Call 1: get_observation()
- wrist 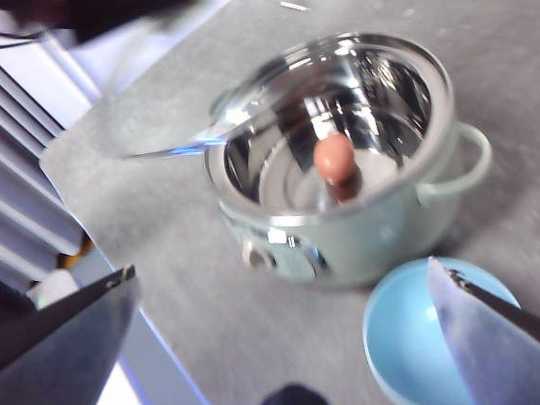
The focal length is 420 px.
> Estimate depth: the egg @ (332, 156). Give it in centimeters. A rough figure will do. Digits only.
42
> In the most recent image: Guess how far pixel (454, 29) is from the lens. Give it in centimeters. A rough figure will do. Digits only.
60
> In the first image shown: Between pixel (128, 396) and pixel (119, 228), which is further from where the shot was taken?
pixel (119, 228)
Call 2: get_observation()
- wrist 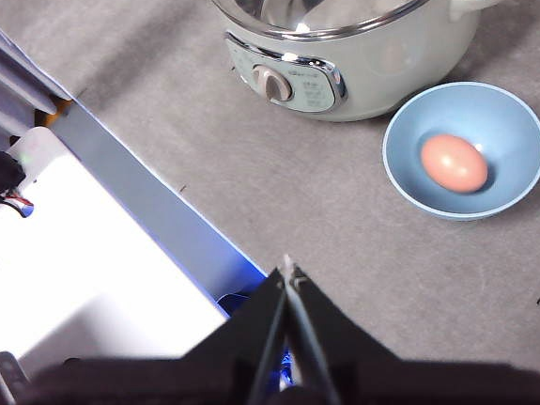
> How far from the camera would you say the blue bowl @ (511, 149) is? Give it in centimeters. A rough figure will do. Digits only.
35
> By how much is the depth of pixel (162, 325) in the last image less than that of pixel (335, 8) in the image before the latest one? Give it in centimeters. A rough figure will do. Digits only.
33
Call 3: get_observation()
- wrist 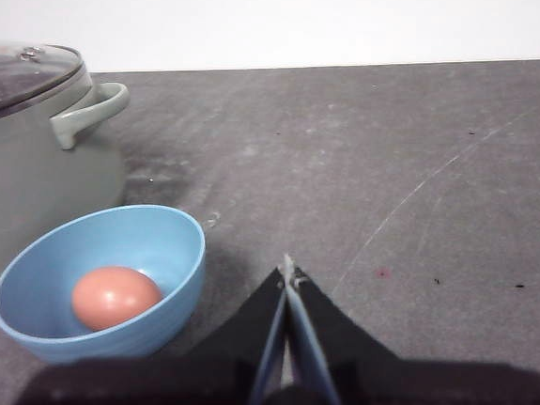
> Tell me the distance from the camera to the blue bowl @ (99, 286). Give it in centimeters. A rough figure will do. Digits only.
27
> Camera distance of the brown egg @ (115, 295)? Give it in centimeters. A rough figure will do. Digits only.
27
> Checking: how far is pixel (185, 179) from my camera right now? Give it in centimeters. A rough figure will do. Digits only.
46
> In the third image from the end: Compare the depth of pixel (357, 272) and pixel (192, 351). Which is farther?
pixel (192, 351)
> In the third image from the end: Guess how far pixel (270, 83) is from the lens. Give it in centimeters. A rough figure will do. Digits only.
45
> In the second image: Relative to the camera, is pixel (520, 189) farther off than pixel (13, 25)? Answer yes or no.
No.
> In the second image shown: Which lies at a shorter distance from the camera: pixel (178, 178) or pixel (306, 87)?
pixel (306, 87)
